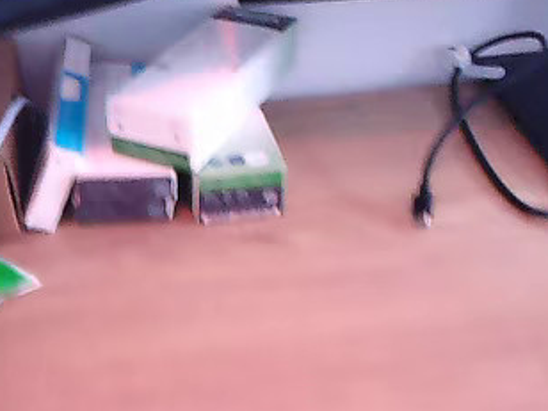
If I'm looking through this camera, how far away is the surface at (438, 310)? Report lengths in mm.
379
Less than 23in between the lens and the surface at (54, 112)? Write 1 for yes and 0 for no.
1
